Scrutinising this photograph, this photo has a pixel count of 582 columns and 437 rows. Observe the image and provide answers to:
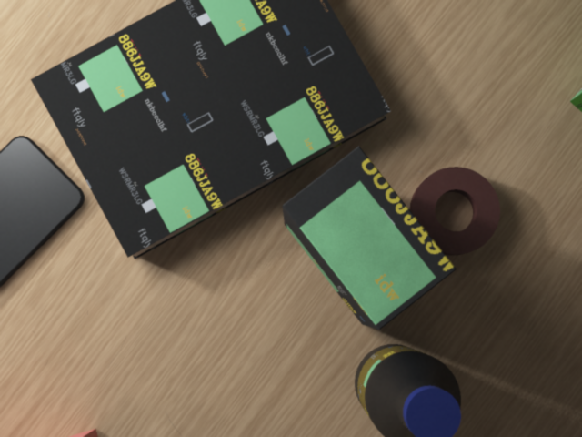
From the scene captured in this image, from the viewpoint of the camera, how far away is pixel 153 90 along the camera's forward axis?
2.576 ft

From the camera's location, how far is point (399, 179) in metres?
0.81

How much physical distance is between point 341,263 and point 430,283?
0.06 metres

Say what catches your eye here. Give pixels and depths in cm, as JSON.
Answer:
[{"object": "box", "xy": [366, 240], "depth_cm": 64.3}]

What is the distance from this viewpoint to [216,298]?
0.81 meters

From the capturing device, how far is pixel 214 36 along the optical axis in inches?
31.04

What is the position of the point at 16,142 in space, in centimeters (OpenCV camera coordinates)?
(-21.3, -5.9, 80.9)

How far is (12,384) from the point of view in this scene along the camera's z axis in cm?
80.2

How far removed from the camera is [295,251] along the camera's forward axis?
2.656 ft

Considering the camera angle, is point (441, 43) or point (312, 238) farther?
point (441, 43)

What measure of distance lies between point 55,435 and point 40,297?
4.20 inches

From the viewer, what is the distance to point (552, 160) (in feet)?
2.67

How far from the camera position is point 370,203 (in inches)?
25.39

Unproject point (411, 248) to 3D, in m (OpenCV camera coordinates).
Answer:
(0.074, 0.019, 0.643)

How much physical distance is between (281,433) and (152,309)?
0.453ft

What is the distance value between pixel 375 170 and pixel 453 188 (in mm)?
164
